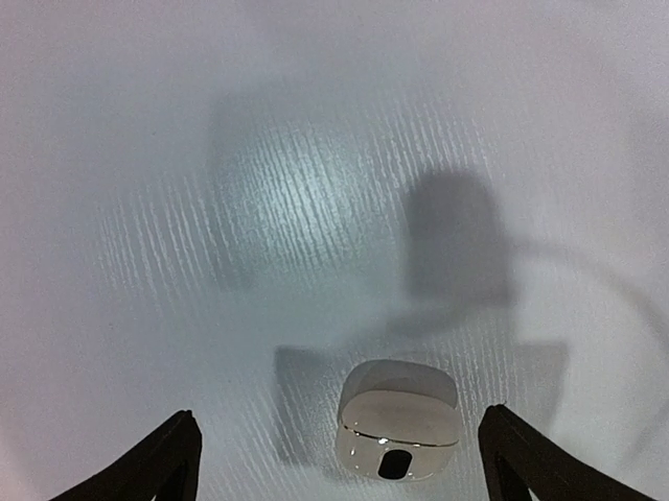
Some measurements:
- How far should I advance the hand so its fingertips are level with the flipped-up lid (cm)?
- ~3.1 cm
